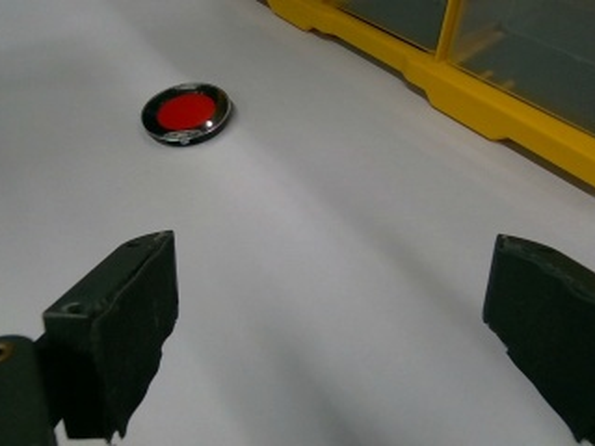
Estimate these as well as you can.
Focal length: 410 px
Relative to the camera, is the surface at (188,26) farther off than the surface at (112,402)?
Yes.
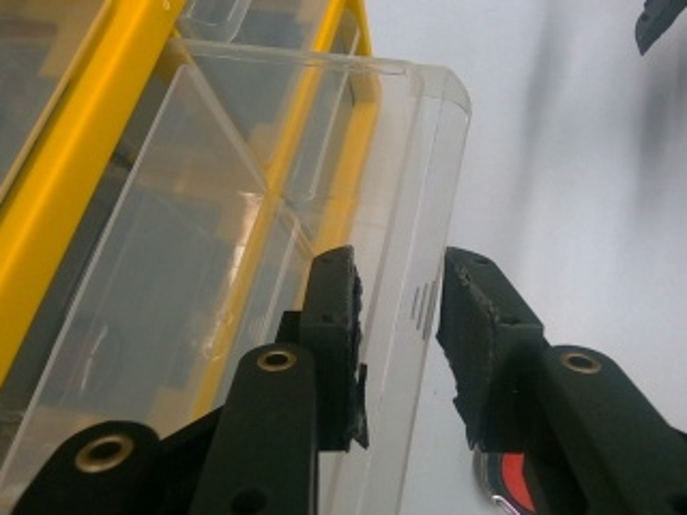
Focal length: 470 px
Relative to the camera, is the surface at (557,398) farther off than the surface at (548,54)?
No.
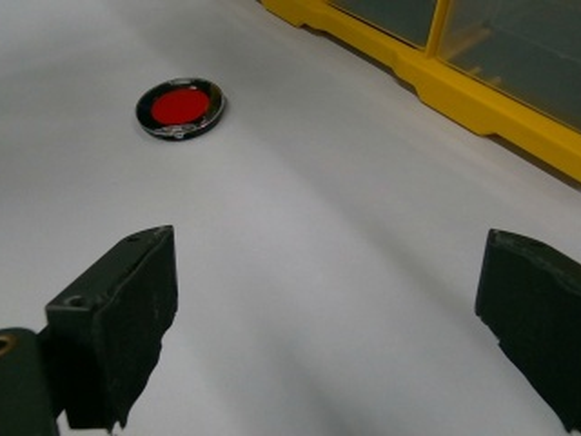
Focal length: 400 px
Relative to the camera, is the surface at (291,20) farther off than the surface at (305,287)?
Yes.
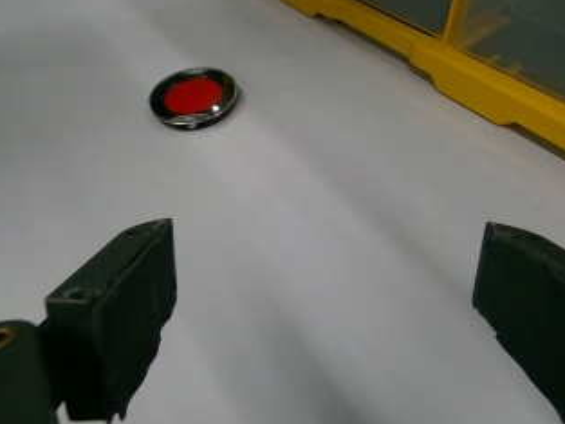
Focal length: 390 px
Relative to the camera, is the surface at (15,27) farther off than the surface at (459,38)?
Yes.
